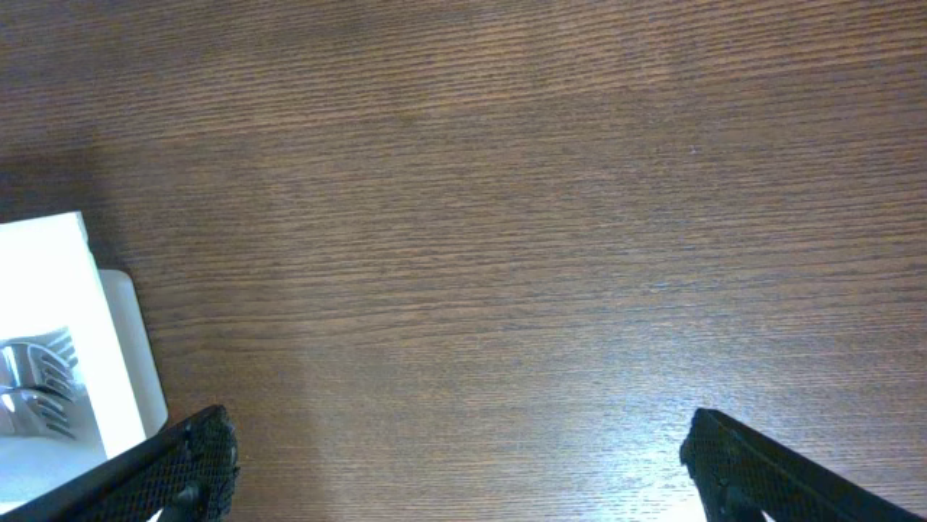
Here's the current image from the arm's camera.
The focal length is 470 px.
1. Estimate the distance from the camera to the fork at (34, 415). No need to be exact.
Approximately 23 centimeters
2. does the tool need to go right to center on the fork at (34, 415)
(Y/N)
N
